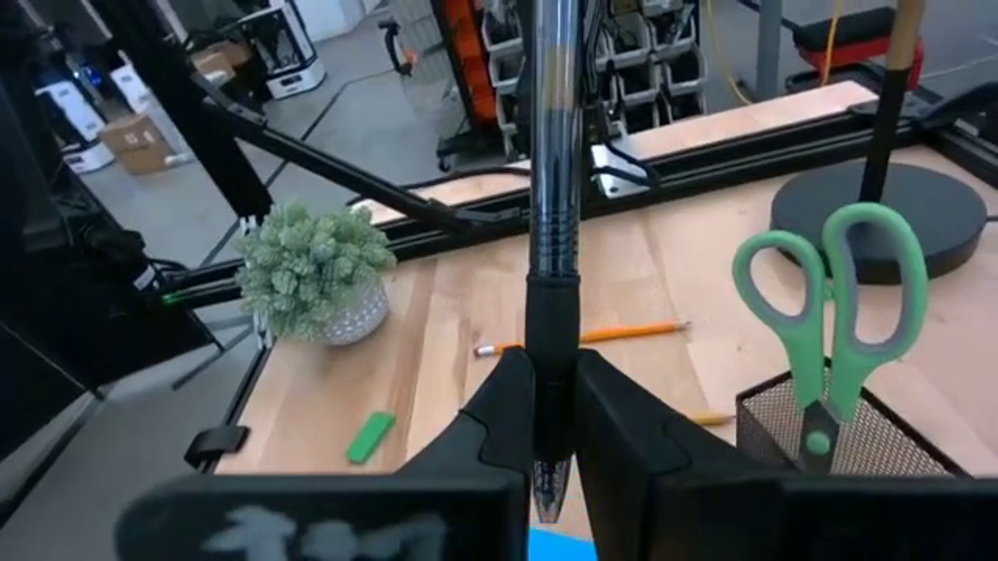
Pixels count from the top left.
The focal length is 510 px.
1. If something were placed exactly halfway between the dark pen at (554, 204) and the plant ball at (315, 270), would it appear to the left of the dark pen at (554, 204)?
Yes.
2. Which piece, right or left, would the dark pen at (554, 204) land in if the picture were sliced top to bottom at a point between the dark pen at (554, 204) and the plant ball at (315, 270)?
Right.
